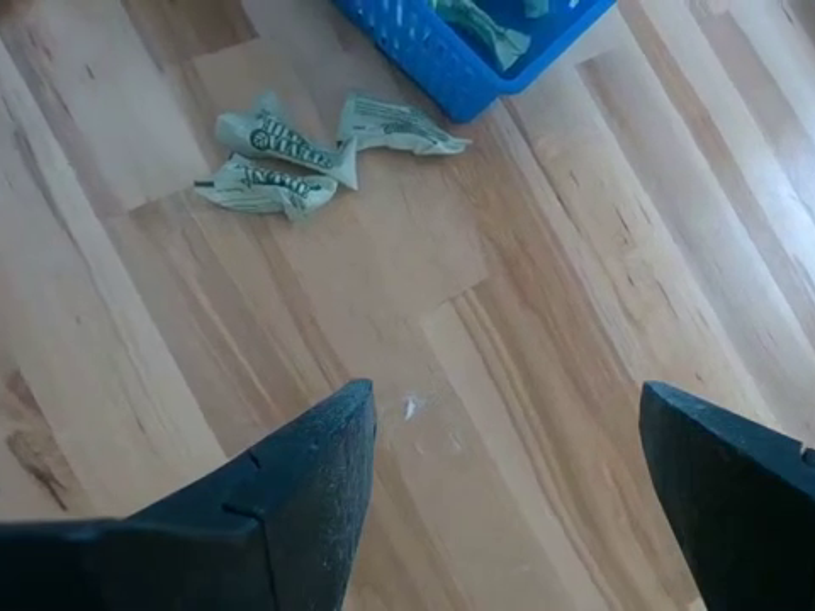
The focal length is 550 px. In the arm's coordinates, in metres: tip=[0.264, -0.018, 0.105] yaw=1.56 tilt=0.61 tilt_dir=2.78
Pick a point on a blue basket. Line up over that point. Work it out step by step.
Blue basket: pixel (438, 56)
Where the gripper would land: (421, 411)
Error right in the picture ≈ -0.001 m
Error up in the picture ≈ 0.140 m
Picture right, in the arm's axes = (cos(yaw), sin(yaw)) = (cos(1.56), sin(1.56)) = (0.011, 1.000)
Picture up, in the arm's axes = (-sin(yaw), cos(yaw)) = (-1.000, 0.011)
Move = error right · picture right + error up · picture up = -0.001 · (0.011, 1.000) + 0.140 · (-1.000, 0.011) = (-0.140, 0.001) m
Goal = tip + move = (0.264, -0.018) + (-0.140, 0.001) = (0.124, -0.017) m
Distance to move = √((-0.140)² + 0.001²) = 0.140 m
Lined up before moving (within 0.02 m)? 0.140 ≥ 0.02, so no
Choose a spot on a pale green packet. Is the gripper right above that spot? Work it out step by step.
Pale green packet: pixel (384, 124)
Where the gripper would land: (421, 411)
Error right in the picture ≈ -0.019 m
Error up in the picture ≈ 0.120 m
Picture right, in the arm's axes = (cos(yaw), sin(yaw)) = (cos(1.56), sin(1.56)) = (0.011, 1.000)
Picture up, in the arm's axes = (-sin(yaw), cos(yaw)) = (-1.000, 0.011)
Move = error right · picture right + error up · picture up = -0.019 · (0.011, 1.000) + 0.120 · (-1.000, 0.011) = (-0.120, -0.018) m
Goal = tip + move = (0.264, -0.018) + (-0.120, -0.018) = (0.144, -0.036) m
Distance to move = √((-0.120)² + (-0.018)²) = 0.121 m
Lined up (within 0.02 m)? 0.121 ≥ 0.02, so no
